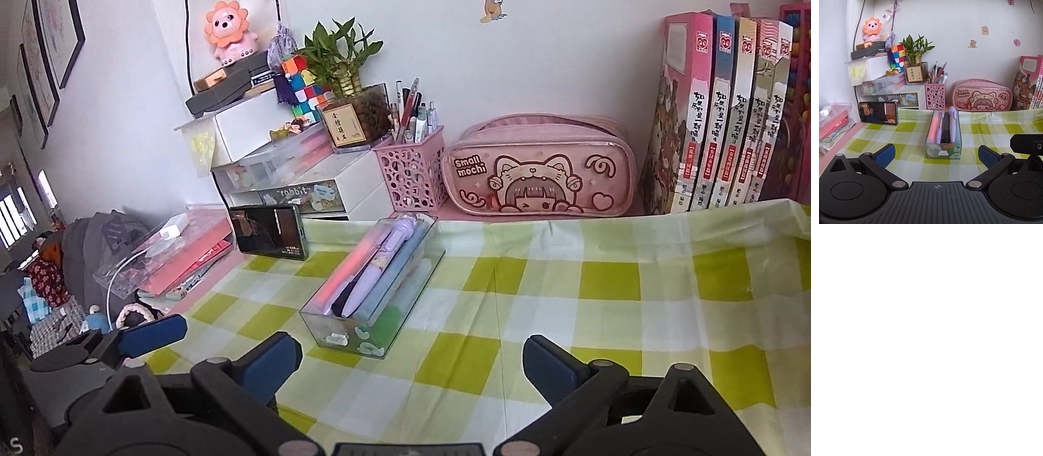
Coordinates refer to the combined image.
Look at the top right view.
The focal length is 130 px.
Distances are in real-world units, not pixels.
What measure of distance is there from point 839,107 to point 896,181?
71.7 centimetres

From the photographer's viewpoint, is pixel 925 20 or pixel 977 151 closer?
pixel 977 151

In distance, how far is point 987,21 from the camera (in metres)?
0.372

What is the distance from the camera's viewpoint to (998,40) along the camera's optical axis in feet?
1.298

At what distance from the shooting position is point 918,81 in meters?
0.457

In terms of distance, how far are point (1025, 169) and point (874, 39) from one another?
0.538m

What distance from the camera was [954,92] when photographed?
433 millimetres

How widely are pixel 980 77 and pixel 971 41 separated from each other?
0.484 ft

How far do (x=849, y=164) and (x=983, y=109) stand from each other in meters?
0.442

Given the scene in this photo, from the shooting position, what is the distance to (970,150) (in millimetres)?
278

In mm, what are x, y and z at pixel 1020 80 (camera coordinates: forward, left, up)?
(402, -341, 126)

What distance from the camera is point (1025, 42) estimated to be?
0.366m

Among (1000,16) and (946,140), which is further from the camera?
(1000,16)

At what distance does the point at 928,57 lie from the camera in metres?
0.480

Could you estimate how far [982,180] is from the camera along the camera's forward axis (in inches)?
2.33

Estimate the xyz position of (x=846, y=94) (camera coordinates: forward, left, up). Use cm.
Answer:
(58.1, 45.6, 9.9)

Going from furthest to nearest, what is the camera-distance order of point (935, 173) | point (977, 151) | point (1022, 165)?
point (977, 151) → point (935, 173) → point (1022, 165)
